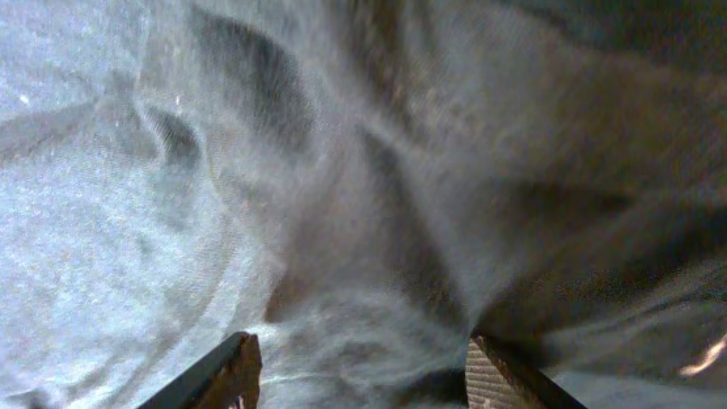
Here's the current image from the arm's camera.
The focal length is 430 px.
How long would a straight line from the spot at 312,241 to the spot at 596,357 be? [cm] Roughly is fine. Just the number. 7
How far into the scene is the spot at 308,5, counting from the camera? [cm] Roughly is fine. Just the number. 8
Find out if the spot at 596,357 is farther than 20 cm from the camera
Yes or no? no
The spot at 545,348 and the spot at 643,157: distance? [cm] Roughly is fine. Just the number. 5
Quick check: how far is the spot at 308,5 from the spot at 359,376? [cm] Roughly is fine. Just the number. 9
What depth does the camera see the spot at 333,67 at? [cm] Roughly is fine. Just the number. 8
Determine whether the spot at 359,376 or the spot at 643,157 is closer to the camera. spot at 643,157
